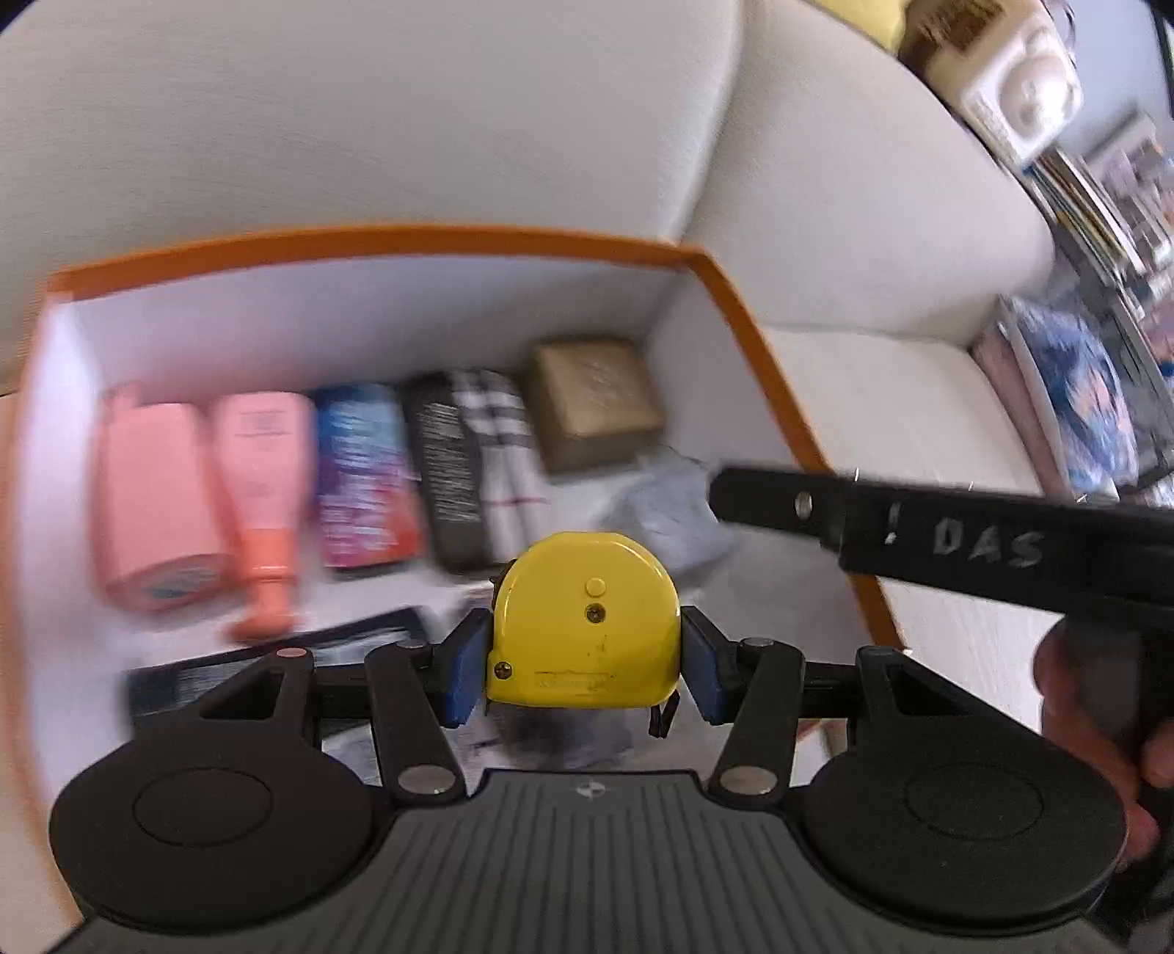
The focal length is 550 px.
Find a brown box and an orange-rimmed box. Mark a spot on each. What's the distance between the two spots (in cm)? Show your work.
Brown box: at (593, 411), depth ≈ 26.4 cm
Orange-rimmed box: at (381, 246), depth ≈ 18.0 cm
Difference in the image plane ≈ 9.6 cm
Depth difference = 26.4 − 18.0 = 8.4 cm
Straight-line distance = √(difference in the image plane² + depth difference²) = √(9.6² + 8.4²) = 12.8 cm
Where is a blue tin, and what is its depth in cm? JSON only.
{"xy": [362, 476], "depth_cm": 23.2}
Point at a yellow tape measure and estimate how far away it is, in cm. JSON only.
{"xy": [587, 619], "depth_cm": 13.0}
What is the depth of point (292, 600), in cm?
19.3
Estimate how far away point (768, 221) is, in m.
0.384
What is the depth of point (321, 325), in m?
0.204
